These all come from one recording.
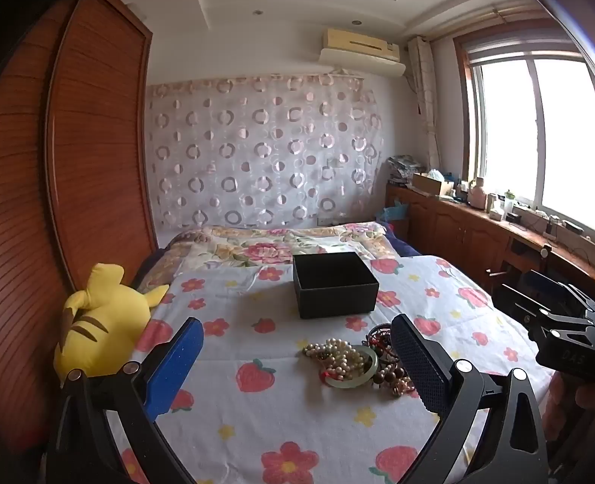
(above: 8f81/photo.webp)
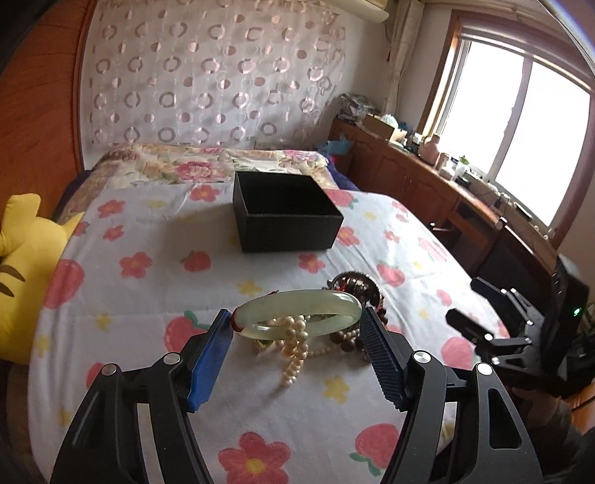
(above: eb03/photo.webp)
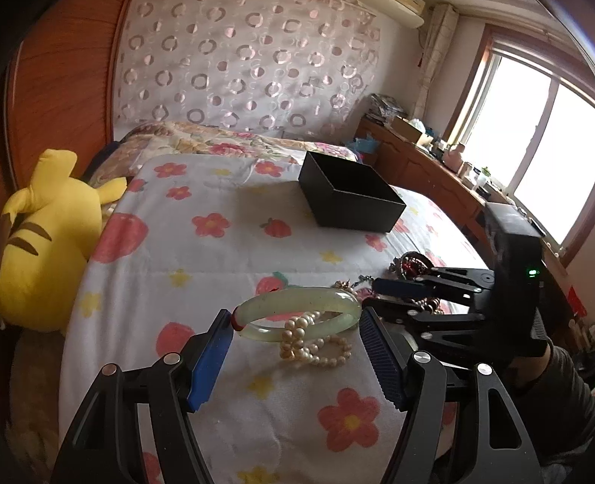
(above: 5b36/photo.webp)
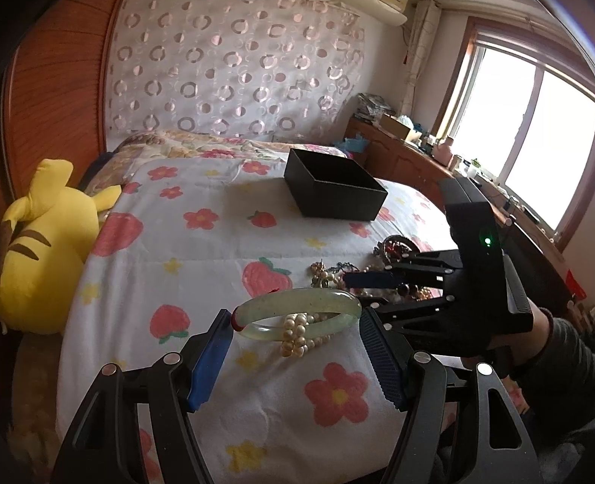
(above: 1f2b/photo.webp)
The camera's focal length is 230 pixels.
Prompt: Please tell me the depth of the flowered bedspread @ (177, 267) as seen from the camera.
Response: Depth: 203 millimeters.

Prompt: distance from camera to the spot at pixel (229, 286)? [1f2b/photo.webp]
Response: About 205 millimeters.

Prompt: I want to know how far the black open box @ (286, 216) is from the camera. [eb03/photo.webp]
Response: About 265 millimeters from the camera.

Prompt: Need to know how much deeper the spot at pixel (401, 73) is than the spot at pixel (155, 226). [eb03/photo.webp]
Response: Approximately 1343 millimeters.

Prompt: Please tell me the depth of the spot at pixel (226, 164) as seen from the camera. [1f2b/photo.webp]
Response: About 399 millimeters from the camera.

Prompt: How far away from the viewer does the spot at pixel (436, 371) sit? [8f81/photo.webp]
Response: Its depth is about 61 millimeters.

